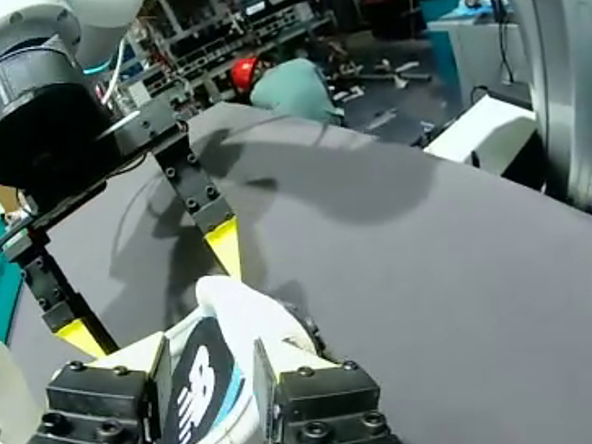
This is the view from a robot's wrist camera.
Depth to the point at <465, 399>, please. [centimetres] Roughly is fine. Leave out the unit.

17

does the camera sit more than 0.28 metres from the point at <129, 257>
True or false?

True.

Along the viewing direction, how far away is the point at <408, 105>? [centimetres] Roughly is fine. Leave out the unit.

219

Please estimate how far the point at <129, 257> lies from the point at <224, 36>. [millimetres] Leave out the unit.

2225

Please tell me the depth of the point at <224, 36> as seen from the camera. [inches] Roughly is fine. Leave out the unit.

86

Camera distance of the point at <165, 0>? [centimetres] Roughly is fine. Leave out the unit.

182

